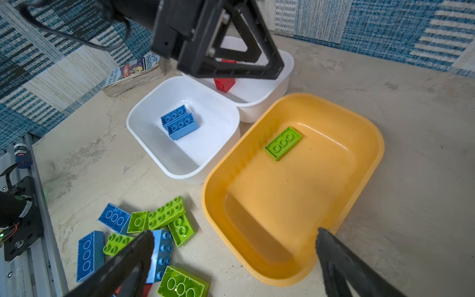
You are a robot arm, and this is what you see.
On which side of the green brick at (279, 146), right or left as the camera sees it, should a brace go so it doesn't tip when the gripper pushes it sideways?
right

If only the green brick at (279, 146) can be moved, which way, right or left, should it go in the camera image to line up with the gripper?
left

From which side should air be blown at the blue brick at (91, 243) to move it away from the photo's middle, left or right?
right

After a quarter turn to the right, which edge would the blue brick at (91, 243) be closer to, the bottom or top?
top

